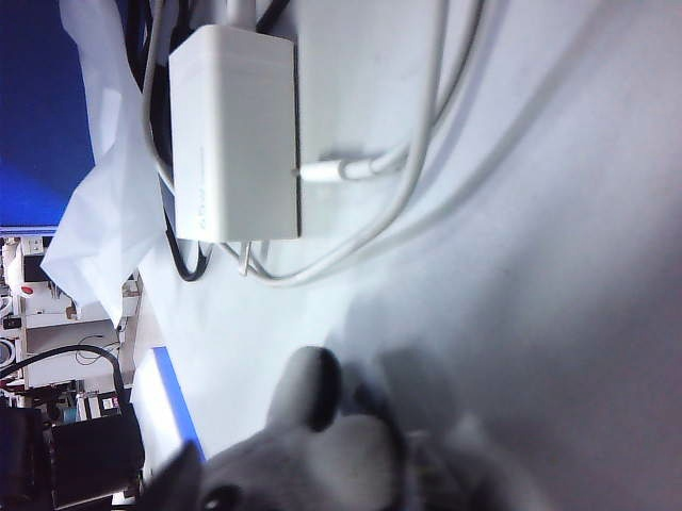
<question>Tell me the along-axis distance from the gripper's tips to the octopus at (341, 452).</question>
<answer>0.3 inches</answer>
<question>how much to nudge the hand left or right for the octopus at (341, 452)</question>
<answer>Right 0.3 inches</answer>
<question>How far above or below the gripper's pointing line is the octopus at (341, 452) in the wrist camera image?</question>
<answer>Down 0.5 inches</answer>
